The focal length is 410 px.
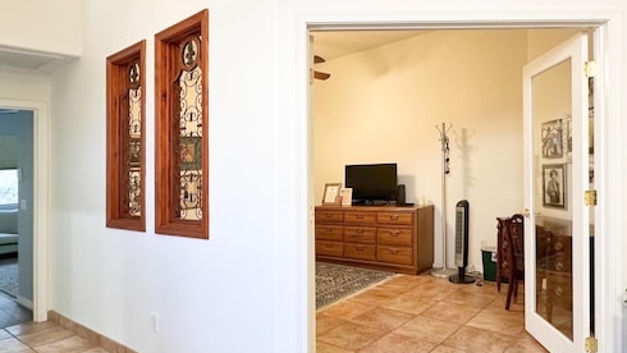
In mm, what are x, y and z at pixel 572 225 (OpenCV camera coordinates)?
(1576, 301, 2446)

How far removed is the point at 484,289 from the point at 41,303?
4400 millimetres

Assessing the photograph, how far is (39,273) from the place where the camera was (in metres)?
3.78

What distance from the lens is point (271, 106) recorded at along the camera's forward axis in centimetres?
196

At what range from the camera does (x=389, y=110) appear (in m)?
5.72

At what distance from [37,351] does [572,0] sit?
4.21 meters

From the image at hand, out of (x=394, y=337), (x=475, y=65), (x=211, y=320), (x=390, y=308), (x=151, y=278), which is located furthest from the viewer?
(x=475, y=65)

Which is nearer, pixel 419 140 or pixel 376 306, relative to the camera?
pixel 376 306

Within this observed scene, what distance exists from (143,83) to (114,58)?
529 millimetres

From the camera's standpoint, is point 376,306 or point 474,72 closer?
point 376,306

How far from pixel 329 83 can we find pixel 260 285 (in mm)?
4916

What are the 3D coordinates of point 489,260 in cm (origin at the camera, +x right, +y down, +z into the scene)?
(199, 95, 454)

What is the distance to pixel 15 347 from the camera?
10.5 feet

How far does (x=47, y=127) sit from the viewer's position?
3836mm

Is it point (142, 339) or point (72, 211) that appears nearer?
point (142, 339)

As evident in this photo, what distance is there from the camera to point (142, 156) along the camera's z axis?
2.76 metres

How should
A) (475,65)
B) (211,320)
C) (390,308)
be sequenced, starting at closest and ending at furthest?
(211,320) < (390,308) < (475,65)

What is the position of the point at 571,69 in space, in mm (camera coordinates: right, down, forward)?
(1539, -635, 2438)

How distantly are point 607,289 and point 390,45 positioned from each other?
14.3 feet

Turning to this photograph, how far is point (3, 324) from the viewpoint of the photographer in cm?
375

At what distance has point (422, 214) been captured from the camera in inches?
196

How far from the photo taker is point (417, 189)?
542 cm

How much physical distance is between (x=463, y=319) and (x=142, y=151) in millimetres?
2891
